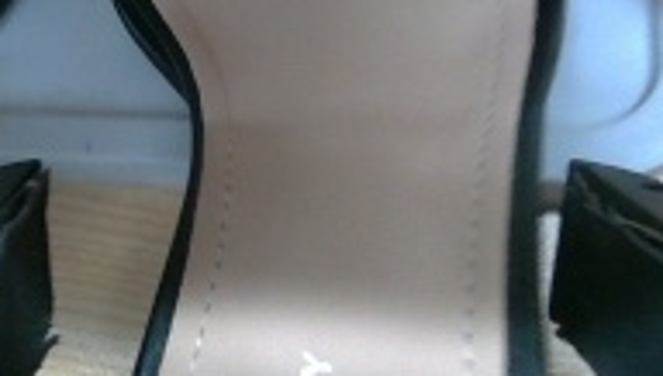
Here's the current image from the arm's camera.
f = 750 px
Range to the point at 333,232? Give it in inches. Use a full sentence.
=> Measured from the camera, the point at 333,232 is 4.3 inches away.
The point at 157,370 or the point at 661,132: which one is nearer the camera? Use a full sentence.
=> Of the point at 157,370 and the point at 661,132, the lower depth value goes to the point at 157,370.
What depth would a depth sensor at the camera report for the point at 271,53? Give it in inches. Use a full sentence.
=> From the look of it, the point at 271,53 is 5.0 inches from the camera.
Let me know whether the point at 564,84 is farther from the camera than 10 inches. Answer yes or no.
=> No
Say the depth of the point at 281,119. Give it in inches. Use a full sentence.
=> The z-distance from the camera to the point at 281,119 is 4.7 inches.
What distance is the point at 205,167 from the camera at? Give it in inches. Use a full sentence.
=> The point at 205,167 lies at roughly 4.5 inches from the camera.
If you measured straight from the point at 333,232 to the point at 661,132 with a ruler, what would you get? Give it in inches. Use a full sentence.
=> The real-world distance between the point at 333,232 and the point at 661,132 is approximately 2.3 inches.
